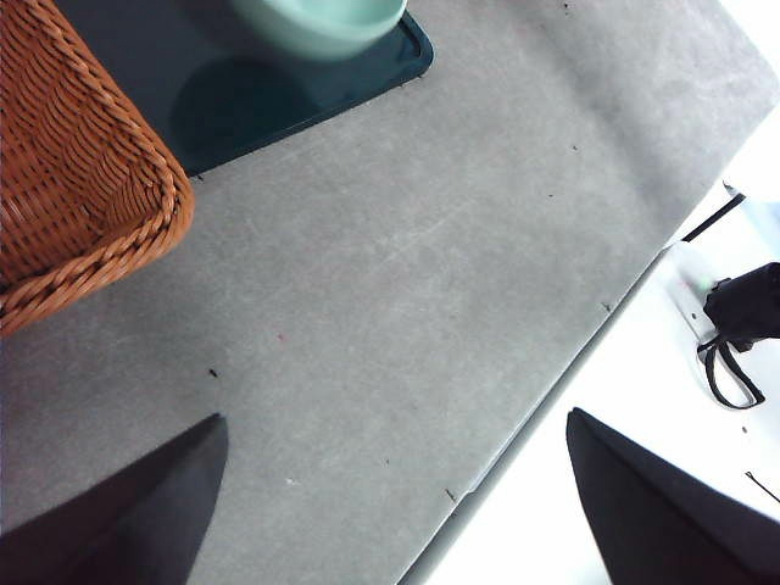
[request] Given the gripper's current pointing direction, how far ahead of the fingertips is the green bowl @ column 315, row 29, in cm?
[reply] 24.3
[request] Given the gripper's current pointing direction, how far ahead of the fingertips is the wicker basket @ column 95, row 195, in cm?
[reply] 18.3
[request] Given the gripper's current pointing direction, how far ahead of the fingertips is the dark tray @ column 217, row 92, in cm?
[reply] 28.1
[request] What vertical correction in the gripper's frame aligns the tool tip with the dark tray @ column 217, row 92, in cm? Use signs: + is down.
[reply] -6.7
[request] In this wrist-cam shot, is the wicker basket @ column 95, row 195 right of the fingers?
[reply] no
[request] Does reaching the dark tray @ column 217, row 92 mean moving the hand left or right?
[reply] left
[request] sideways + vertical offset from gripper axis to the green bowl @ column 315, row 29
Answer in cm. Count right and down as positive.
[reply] [-4.9, -10.1]
